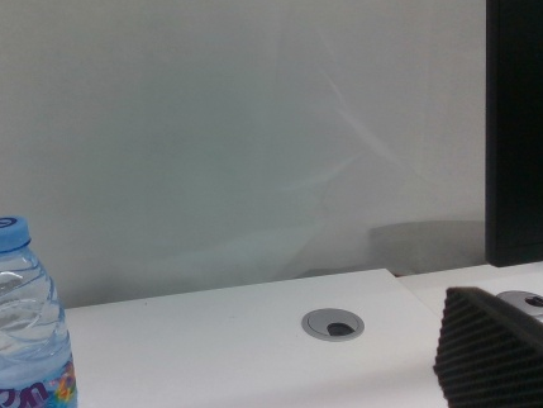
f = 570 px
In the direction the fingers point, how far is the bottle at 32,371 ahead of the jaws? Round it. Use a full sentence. The along-axis distance from the fingertips to the bottle at 32,371 works out to 8 inches.
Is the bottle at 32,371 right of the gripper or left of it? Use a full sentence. The lateral correction needed for the bottle at 32,371 is to the left.
